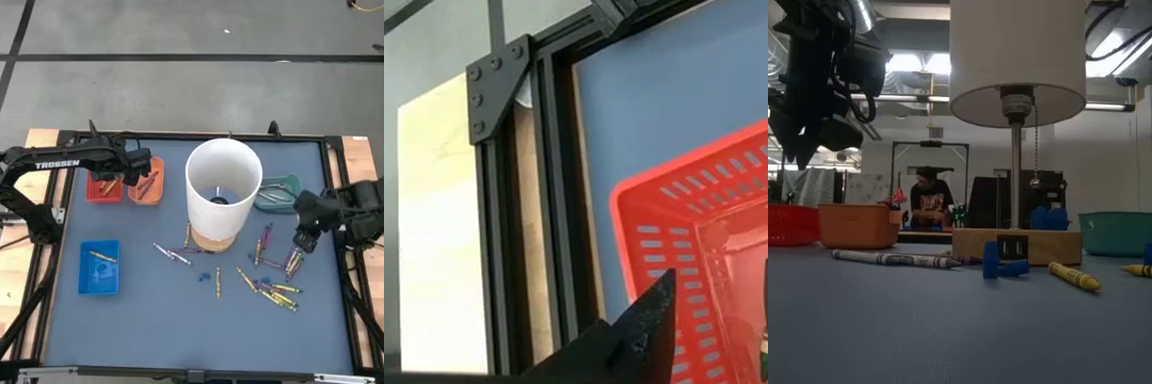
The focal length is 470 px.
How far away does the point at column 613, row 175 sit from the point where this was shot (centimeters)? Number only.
29.1
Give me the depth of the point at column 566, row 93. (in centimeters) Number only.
31.7
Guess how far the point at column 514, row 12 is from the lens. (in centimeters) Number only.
172.4
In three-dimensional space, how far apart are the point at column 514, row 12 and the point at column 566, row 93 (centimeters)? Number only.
153.0
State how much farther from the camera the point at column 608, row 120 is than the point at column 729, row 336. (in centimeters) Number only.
7.3
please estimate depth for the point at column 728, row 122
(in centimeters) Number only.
24.7
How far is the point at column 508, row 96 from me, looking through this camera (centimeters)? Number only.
33.0
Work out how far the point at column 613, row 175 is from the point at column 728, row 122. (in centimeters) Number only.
7.9
